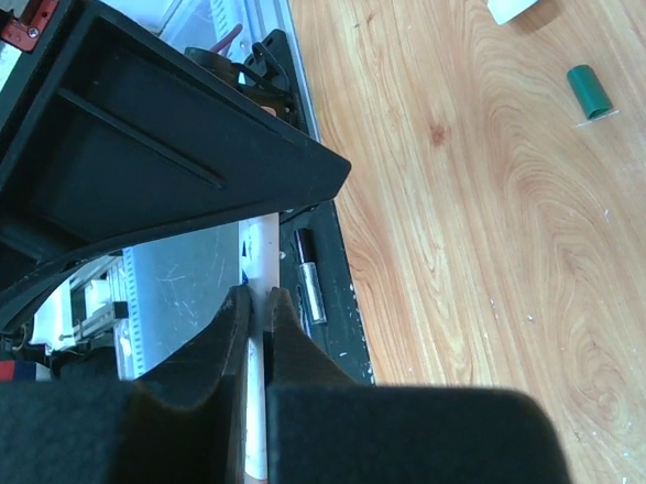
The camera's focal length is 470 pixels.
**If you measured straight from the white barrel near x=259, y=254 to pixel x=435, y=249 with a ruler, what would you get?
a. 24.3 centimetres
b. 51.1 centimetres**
a

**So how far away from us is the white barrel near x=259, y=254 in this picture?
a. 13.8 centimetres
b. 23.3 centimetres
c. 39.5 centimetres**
a

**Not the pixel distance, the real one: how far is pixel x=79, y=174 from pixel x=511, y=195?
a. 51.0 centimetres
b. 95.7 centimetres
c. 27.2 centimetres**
c

